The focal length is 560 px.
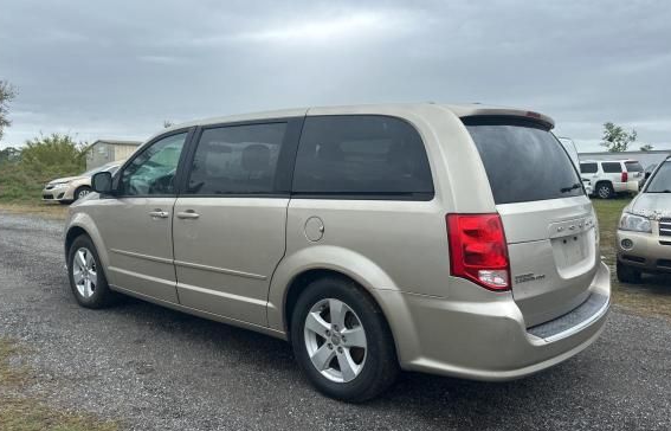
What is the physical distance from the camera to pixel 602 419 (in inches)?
126

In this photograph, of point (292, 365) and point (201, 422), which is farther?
point (292, 365)

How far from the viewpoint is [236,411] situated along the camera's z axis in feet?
10.8

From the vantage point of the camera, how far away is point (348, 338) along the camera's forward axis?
3336 millimetres

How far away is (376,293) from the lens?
3121mm

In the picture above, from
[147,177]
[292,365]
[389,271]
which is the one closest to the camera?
[389,271]

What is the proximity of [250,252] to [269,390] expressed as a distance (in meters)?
0.90

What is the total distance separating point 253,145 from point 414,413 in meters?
2.09

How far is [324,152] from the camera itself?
11.8 feet

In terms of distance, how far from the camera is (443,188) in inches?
118

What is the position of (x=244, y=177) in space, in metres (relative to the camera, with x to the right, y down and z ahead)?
(-0.64, -0.27, 3.98)

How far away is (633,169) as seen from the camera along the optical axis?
24.2 meters

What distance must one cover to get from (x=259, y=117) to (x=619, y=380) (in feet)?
10.1

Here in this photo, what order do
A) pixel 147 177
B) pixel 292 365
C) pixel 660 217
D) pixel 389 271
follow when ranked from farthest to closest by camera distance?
1. pixel 660 217
2. pixel 147 177
3. pixel 292 365
4. pixel 389 271

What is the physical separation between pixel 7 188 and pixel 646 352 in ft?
77.0

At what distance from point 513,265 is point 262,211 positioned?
5.43 ft

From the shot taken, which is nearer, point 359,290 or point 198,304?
point 359,290

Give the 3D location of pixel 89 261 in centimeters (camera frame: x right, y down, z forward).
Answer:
(-237, 44, 545)

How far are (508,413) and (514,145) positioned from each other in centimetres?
159

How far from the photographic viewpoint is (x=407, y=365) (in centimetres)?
311

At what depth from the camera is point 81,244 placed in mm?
5529

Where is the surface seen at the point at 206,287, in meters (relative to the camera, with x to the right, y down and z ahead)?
(-0.95, 0.53, 4.15)
